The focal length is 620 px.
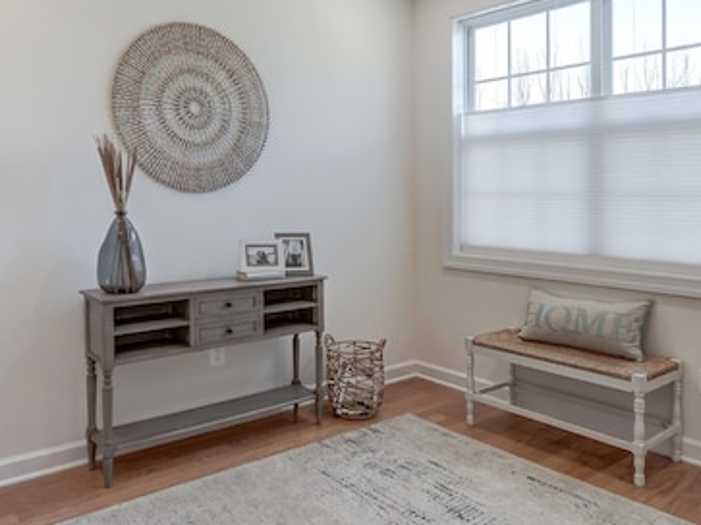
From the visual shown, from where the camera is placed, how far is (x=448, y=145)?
4.08 metres

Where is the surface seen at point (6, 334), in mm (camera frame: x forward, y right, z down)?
(2693, -1524, 318)

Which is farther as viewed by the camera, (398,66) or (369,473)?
(398,66)

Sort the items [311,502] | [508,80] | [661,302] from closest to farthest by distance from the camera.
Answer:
[311,502] → [661,302] → [508,80]

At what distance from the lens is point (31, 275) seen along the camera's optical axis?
2.73 meters

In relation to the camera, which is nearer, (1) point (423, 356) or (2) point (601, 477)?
(2) point (601, 477)

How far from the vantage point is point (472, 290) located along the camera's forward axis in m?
4.03

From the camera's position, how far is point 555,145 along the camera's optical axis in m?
3.56

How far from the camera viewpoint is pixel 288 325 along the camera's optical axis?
341cm

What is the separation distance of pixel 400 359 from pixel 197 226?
71.4 inches

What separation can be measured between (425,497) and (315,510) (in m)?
0.47

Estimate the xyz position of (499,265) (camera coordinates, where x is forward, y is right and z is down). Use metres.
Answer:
(3.84, 0.91, 0.01)

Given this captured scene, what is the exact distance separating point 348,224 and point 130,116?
5.12ft

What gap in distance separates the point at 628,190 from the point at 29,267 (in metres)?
2.98

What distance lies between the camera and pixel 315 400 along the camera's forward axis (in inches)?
137

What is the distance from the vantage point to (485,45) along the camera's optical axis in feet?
12.9

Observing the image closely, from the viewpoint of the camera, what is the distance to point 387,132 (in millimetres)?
4151

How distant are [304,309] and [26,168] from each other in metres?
1.60

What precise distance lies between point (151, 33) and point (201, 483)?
2.16 meters

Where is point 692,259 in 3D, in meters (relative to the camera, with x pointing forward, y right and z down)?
(3.07, 1.65, -0.02)

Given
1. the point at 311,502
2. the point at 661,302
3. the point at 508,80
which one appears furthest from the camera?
the point at 508,80

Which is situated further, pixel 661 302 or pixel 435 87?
pixel 435 87

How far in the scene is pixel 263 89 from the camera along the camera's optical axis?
346 cm
